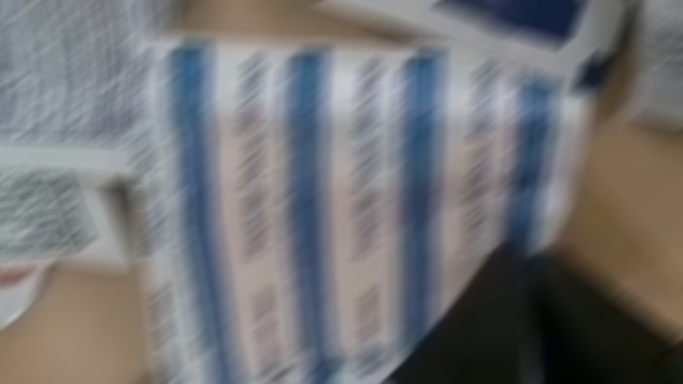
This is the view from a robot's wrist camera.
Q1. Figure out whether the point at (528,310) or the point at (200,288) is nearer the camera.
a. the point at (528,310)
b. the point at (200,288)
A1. a

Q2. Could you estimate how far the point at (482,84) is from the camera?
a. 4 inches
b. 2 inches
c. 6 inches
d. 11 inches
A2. a

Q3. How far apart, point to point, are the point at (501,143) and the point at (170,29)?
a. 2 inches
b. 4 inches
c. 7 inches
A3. a

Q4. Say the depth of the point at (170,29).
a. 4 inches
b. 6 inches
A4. a

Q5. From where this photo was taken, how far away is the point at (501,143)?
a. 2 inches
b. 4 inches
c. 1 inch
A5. b

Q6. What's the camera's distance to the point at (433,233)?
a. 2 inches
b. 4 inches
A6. b

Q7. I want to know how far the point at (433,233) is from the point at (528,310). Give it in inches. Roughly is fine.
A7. 1 inch

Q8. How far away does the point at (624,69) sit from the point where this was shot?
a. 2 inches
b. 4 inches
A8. b

